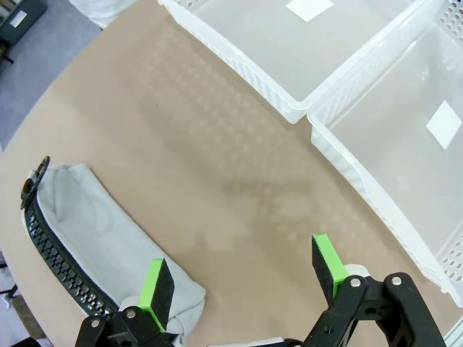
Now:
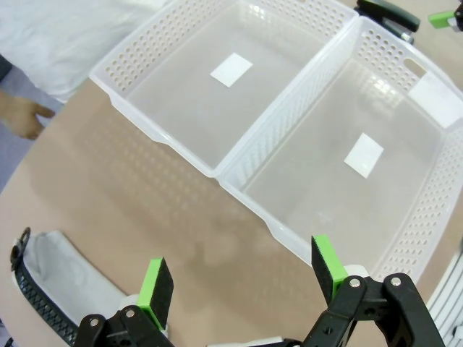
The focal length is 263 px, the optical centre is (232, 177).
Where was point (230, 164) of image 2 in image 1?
[323, 98]
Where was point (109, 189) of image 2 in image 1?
[153, 119]
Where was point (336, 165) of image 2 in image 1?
[416, 129]
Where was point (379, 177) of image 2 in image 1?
[456, 152]
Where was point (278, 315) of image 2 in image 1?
hidden
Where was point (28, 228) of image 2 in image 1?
[47, 158]
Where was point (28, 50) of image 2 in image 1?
out of view
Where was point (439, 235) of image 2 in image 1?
out of view
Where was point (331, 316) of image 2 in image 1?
on the gripper
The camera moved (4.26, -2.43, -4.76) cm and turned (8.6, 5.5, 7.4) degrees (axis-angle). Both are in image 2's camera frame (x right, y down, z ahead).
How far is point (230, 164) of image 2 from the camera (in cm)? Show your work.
Match in image 1: (323, 98)
Lens distortion: too large to triangulate
Depth ≈ 23.2 cm
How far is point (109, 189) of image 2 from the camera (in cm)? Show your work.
Match in image 1: (153, 119)
Lens distortion: too large to triangulate
Depth ≈ 31.3 cm
